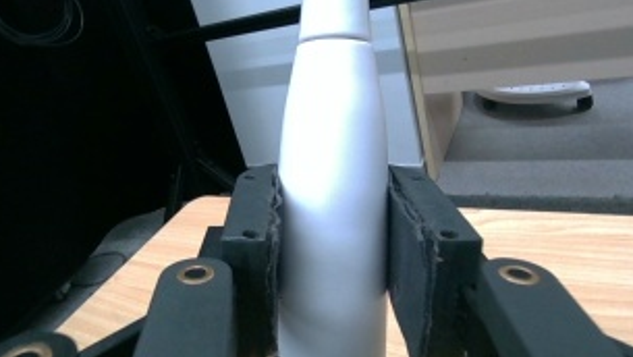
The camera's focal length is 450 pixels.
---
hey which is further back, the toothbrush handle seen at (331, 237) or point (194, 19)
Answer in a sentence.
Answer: The farther one is point (194, 19).
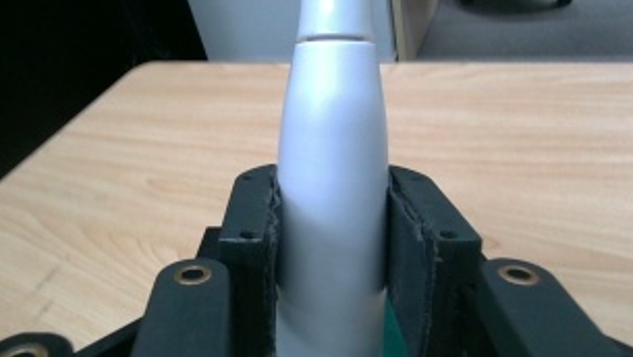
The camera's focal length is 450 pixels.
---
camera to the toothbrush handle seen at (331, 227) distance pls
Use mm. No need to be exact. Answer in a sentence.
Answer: It's 88 millimetres away.
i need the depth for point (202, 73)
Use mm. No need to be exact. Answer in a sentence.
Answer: Point (202, 73) sits about 476 millimetres away.
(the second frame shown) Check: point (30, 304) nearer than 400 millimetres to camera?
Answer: Yes
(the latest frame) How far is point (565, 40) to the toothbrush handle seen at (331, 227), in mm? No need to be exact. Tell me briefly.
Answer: ~1642 millimetres
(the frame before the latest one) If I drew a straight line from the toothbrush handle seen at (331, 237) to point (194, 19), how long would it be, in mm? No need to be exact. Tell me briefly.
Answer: Best guess: 1325 millimetres.
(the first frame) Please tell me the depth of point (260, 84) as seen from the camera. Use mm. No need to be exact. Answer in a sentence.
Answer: The depth is 1596 millimetres.
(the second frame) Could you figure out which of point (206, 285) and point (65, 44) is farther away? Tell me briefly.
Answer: Looks like point (65, 44).
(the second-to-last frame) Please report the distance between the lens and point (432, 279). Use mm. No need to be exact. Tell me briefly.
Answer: Around 75 millimetres.
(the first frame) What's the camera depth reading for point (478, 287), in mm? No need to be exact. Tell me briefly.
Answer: Approximately 72 millimetres.
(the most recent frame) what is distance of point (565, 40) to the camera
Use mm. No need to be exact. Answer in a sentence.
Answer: That's 1461 millimetres.
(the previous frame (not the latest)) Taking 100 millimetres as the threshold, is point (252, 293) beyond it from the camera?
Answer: No
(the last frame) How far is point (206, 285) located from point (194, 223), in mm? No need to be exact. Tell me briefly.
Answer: Estimated: 246 millimetres.
